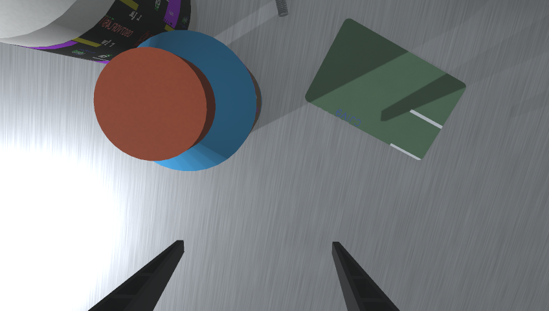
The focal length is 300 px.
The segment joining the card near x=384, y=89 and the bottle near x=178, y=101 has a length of 14.4 centimeters.
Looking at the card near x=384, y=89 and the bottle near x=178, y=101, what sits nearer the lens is the bottle.
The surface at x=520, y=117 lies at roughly 19.2 centimeters from the camera.
